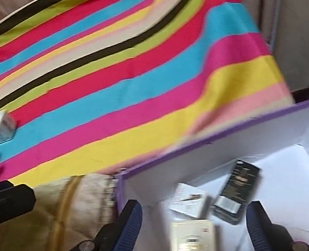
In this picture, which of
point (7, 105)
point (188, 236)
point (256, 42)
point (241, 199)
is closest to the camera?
point (188, 236)

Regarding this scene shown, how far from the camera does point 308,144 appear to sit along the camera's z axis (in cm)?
29.2

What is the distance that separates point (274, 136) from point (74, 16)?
63.4 cm

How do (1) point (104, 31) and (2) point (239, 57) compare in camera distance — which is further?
(1) point (104, 31)

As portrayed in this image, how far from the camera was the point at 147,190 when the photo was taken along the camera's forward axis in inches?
10.67

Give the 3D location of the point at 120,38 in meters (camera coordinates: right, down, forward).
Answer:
(-0.081, -0.193, 0.461)

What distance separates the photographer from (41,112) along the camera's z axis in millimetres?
354

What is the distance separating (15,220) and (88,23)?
55.8 centimetres

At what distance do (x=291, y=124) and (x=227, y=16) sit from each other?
18.1cm

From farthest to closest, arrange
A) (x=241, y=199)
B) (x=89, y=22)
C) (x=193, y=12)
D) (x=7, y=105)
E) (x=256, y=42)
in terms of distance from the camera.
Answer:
(x=89, y=22) > (x=7, y=105) > (x=193, y=12) > (x=256, y=42) > (x=241, y=199)

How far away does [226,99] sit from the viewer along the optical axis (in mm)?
243

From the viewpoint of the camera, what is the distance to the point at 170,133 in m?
0.259

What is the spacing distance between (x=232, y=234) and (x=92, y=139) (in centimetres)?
22.6

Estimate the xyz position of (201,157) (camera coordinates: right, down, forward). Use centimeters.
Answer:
(5.6, 3.9, 26.0)

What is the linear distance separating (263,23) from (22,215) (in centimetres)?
73.9

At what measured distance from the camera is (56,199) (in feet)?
0.615

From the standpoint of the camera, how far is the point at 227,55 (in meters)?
0.252

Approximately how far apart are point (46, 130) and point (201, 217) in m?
0.265

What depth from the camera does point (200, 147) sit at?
243 millimetres

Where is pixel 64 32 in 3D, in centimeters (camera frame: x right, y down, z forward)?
(-27.6, -27.7, 57.9)

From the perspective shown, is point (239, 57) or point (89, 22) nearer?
point (239, 57)

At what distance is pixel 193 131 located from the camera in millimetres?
234
